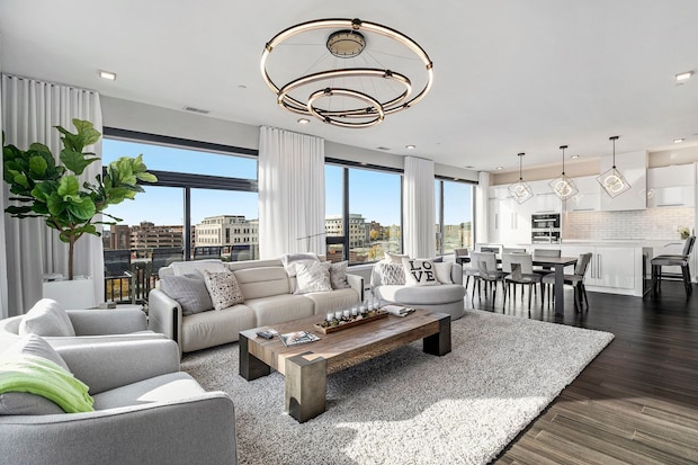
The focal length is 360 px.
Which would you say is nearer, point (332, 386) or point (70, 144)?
point (332, 386)

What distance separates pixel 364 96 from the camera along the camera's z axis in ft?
10.4

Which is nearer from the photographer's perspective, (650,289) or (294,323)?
(294,323)

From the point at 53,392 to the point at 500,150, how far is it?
26.0 ft

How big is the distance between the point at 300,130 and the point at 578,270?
4.97 metres

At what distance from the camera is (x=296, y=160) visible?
6057 mm

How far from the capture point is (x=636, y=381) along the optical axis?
291cm

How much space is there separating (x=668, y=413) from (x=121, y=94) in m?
6.01

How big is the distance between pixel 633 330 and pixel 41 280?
22.1 feet

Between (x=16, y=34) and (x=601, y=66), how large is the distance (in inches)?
209

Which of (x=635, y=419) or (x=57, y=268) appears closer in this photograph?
(x=635, y=419)

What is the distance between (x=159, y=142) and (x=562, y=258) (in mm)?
6415

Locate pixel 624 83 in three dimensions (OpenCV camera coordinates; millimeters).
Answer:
(3085, -1665, 3967)

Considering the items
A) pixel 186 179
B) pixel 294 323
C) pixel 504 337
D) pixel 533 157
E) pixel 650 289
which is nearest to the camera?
pixel 294 323

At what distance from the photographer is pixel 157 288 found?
4000 millimetres

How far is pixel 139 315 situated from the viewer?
2936mm

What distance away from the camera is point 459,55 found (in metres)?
3.37

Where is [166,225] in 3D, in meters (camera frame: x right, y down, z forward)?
(-2.54, -0.10, 5.02)

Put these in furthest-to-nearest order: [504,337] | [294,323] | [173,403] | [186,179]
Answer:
1. [186,179]
2. [504,337]
3. [294,323]
4. [173,403]

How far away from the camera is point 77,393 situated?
4.66 feet

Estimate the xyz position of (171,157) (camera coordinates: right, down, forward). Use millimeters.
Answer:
(-2463, -1051, 5016)

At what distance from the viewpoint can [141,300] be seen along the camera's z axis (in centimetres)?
485

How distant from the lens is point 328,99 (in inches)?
184
